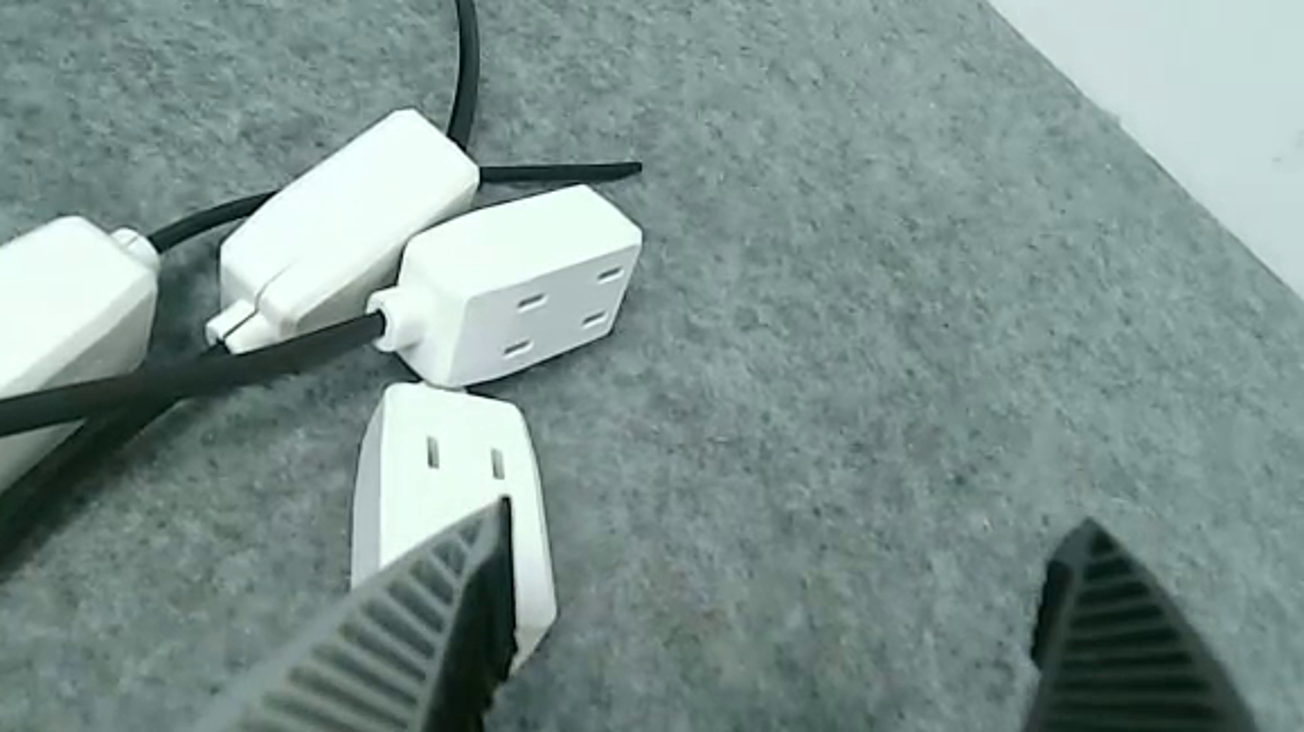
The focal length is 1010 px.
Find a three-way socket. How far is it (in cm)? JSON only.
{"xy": [516, 280], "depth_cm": 18.3}
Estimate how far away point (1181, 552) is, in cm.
29.2
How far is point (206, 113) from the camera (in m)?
0.210
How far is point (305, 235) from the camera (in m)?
0.174
